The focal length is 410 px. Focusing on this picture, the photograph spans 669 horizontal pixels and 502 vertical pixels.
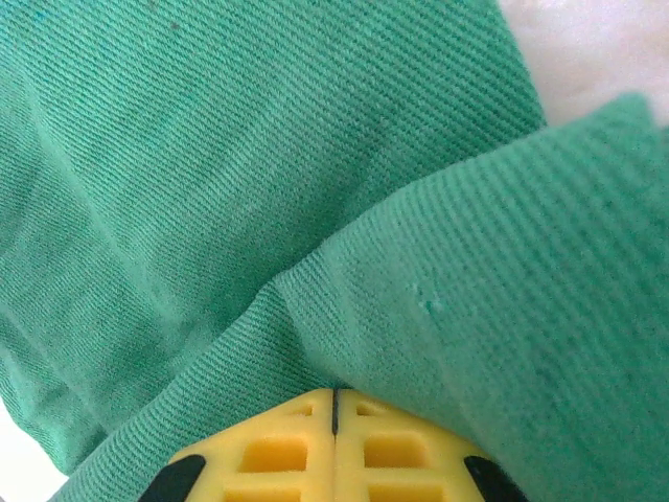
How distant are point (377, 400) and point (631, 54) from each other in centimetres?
7.3

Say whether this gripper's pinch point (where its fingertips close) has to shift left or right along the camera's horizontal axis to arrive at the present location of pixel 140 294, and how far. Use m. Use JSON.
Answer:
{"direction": "left", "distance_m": 0.057}

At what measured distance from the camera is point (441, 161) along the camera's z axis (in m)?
0.08

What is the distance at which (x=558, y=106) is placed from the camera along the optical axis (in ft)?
0.23

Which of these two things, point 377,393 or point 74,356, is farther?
point 74,356

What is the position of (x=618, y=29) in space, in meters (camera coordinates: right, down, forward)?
(0.045, -0.036, 0.064)

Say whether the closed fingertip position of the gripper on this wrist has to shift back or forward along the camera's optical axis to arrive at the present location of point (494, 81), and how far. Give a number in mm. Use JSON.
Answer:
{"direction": "back", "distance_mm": 22}

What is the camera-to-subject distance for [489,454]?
6.4 cm

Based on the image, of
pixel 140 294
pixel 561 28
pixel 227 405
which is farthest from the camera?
pixel 140 294

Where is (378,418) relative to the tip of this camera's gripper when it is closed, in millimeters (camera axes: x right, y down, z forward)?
(8, -5, -18)

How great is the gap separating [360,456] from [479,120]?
61 millimetres

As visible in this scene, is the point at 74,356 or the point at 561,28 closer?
the point at 561,28

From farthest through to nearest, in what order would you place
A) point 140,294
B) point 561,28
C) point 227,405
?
point 140,294
point 227,405
point 561,28

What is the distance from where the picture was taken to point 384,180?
0.270ft

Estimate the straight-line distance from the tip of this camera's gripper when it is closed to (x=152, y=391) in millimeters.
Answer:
70

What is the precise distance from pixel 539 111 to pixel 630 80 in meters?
0.01

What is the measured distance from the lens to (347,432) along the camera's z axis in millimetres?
70

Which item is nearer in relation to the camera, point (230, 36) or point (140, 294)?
point (230, 36)

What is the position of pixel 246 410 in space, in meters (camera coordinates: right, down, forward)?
(-0.020, 0.034, 0.090)

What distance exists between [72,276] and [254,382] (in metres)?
0.07

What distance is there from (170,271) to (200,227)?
1.7 centimetres

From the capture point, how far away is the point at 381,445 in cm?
7.1

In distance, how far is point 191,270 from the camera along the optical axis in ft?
0.33

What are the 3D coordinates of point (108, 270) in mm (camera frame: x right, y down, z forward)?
(-67, 4, 120)

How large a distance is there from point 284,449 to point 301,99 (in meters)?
0.06

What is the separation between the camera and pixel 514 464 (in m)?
0.06

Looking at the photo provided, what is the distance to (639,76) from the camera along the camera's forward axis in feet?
0.21
